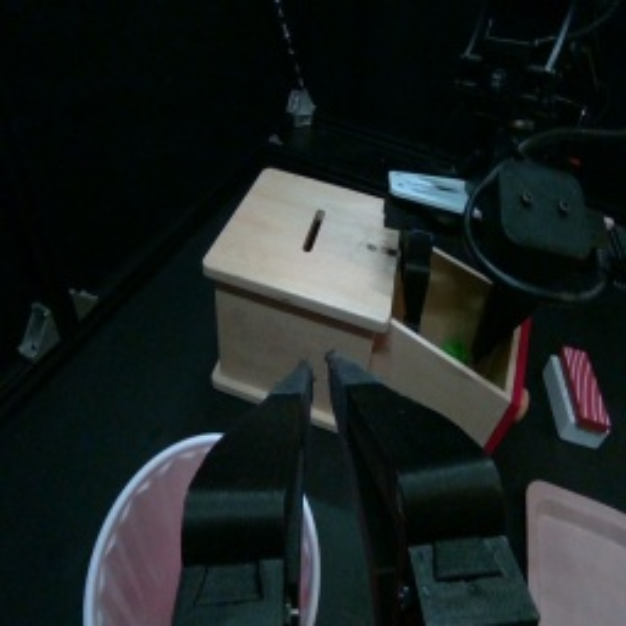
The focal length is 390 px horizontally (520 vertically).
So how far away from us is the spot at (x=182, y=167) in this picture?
about 534 mm
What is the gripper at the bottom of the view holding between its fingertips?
Nothing
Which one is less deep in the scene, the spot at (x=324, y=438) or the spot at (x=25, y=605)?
the spot at (x=25, y=605)
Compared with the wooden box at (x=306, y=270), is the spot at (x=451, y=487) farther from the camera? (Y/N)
N
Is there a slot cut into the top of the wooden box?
Yes, there is.
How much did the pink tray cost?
The photo can't show what the pink tray cost.
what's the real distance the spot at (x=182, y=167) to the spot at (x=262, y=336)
about 290 mm
